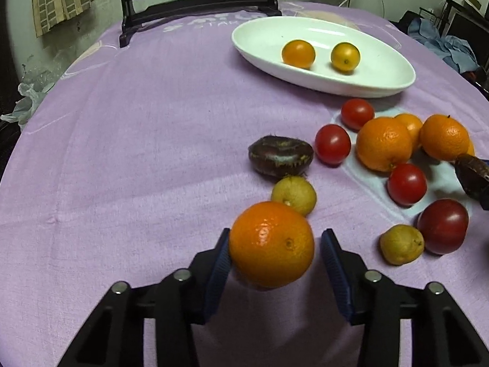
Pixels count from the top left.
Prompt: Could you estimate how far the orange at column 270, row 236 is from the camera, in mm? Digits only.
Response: 94

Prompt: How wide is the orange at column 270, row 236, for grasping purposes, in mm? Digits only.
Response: 40

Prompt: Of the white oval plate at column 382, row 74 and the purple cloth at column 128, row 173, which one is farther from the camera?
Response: white oval plate

